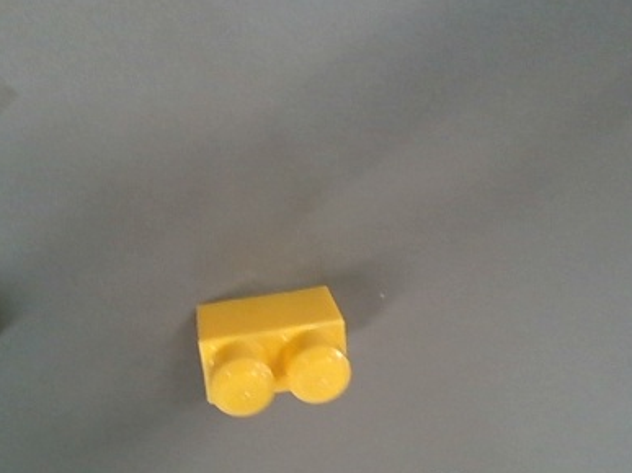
The camera sees the surface at (516, 82) at a depth of 290 millimetres.
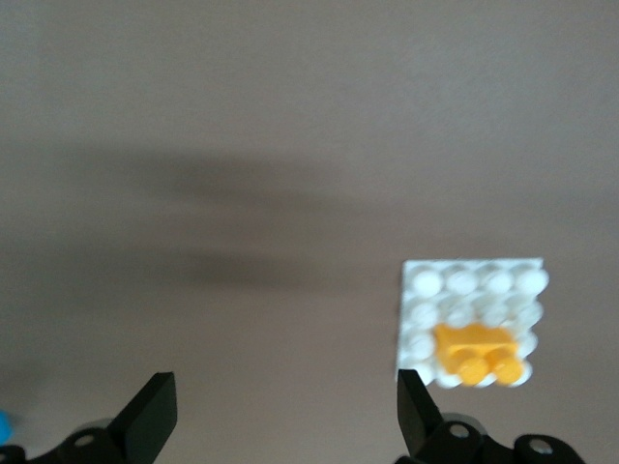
The camera sees the surface at (68, 378) at a depth of 374 millimetres.
